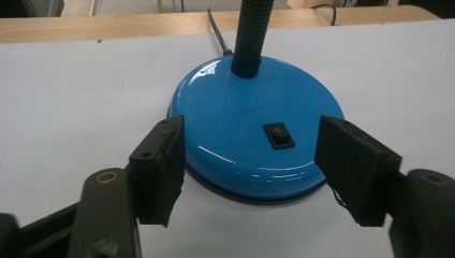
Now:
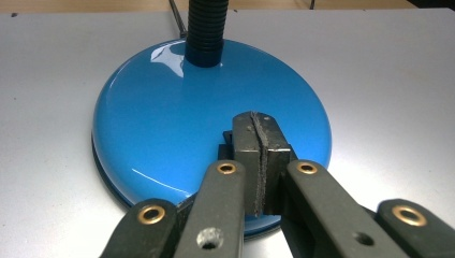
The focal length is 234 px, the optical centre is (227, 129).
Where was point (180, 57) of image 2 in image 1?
[228, 70]
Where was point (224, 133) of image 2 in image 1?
[264, 126]
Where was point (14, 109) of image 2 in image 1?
[111, 109]
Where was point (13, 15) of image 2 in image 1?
[99, 41]
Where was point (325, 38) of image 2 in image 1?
[345, 51]
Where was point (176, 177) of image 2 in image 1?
[232, 154]
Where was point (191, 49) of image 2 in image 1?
[236, 65]
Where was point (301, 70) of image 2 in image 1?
[322, 79]
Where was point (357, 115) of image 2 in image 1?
[372, 116]
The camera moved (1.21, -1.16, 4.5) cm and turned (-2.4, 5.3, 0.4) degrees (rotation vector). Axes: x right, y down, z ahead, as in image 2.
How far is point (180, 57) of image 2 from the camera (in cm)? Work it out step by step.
Match in image 1: (228, 70)
Lens distortion: small
With the camera's turn undone = (228, 70) rotated by (2.4, -5.3, -0.4) degrees = (206, 59)
Parallax in x = 206 − 180 = 26 px
Pixels from centre = 206 − 227 = -21 px
Depth = (focal length × move right − pixels from centre × move ahead) ÷ parallax = (234 × 1.21 − (-21) × 4.5) ÷ 26 = (283.14 − (-94.5)) ÷ 26 = 377.64 ÷ 26 = 14.5 cm
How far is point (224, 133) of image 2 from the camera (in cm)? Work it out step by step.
Match in image 1: (264, 126)
Lens distortion: small
With the camera's turn undone = (264, 126) rotated by (2.4, -5.3, -0.4) degrees = (242, 116)
Parallax in x = 242 − 224 = 18 px
Pixels from centre = 242 − 227 = 15 px
Depth = (focal length × move right − pixels from centre × move ahead) ÷ parallax = (234 × 1.21 − 15 × 4.5) ÷ 18 = (283.14 − 67.5) ÷ 18 = 215.64 ÷ 18 = 12.0 cm
